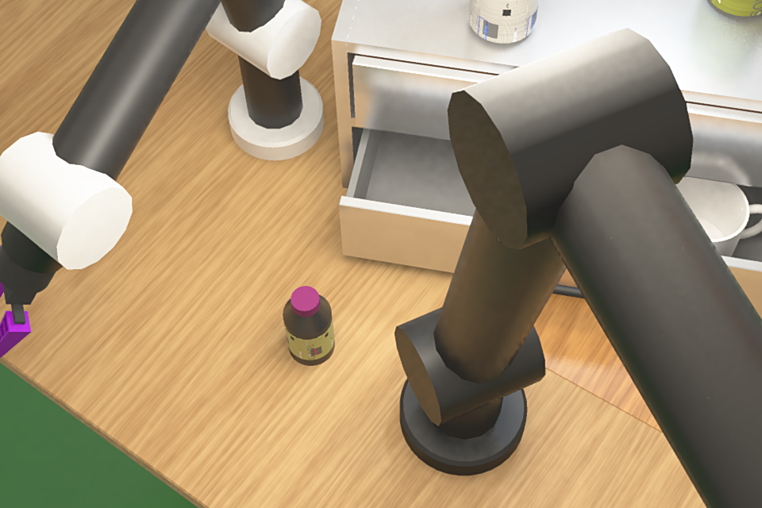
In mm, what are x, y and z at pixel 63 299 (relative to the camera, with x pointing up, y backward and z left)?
(-53, -1358, 366)

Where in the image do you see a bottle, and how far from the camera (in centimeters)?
[309, 327], 124.2 centimeters

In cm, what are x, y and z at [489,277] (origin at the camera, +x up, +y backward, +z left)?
(-1.7, -86.1, -7.9)

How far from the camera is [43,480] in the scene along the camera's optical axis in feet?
7.278

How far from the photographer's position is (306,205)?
142.1 centimetres

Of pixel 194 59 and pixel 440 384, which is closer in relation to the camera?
pixel 440 384

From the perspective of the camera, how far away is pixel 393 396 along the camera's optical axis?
1.289 m

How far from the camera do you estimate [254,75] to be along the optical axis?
135.7 cm

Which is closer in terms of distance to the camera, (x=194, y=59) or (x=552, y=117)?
(x=552, y=117)

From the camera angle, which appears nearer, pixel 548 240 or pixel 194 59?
pixel 548 240

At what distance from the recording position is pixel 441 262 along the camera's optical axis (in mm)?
1332

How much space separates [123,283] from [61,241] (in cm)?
33.3

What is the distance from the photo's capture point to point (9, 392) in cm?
231.4

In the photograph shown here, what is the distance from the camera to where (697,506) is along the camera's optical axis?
48.01 inches

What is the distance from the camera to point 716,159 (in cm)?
122.8

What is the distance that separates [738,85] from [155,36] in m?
0.568

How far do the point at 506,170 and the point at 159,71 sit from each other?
0.523 metres

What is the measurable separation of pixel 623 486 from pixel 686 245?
2.079 ft
